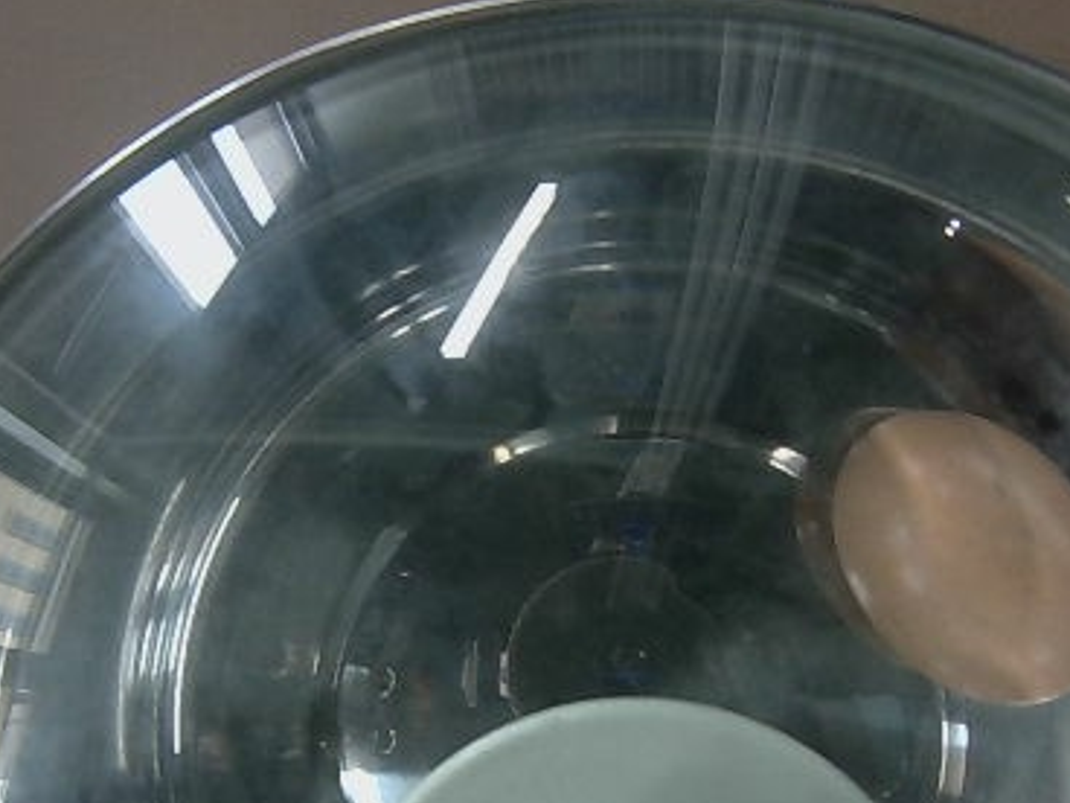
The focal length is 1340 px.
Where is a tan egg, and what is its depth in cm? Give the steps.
Pixel: (972, 560)
Endpoints: (886, 645), (1058, 472)
Span in pixels = sqrt((1058 - 886)^2 + (645 - 472)^2) = 244 px
Actual span: about 4.1 cm
Distance = focal length * actual span / span in pixels = 1340 * 4.1 / 244 = 22.5 cm
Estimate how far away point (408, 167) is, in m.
0.188
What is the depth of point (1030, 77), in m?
0.174
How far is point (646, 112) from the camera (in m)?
0.187
